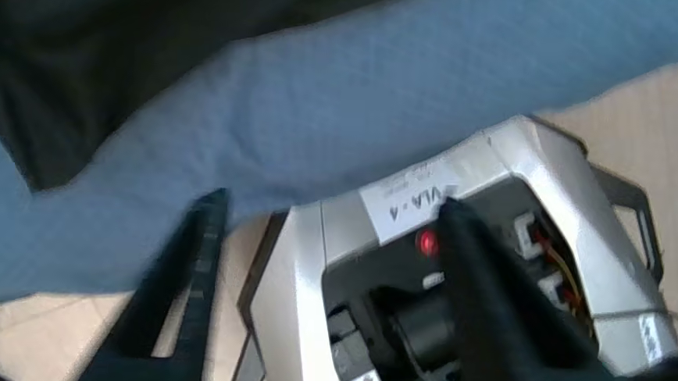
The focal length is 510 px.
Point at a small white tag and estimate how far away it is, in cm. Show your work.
Position in the image: (402, 197)
Endpoints: (369, 216), (458, 179)
Size in the image = sqrt((458 - 369)**2 + (216 - 179)**2) = 96 px
Actual size ~ 10.8 cm
Depth = focal length * actual size / size in the image = 510 * 10.8 / 96 = 57.4 cm
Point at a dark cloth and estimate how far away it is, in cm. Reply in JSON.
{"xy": [58, 24], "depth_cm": 14.6}
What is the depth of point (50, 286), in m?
0.252
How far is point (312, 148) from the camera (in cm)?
22.9
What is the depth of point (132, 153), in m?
0.198
